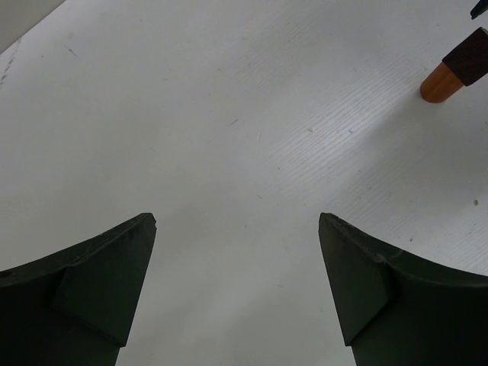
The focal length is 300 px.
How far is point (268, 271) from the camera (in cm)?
30.3
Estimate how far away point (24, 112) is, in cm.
36.6
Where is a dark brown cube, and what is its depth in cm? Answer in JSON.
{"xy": [467, 57], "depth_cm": 22.1}
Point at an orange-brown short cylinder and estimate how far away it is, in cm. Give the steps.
Position in the image: (441, 83)
Edge pixels: (428, 76), (449, 96)
Size in pixels = sqrt((449 - 428)**2 + (96 - 76)**2) = 29 px
Real size ~ 2.7 cm
Distance from the camera = focal length * real size / size in pixels = 300 * 2.7 / 29 = 27.9 cm
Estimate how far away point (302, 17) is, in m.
0.33
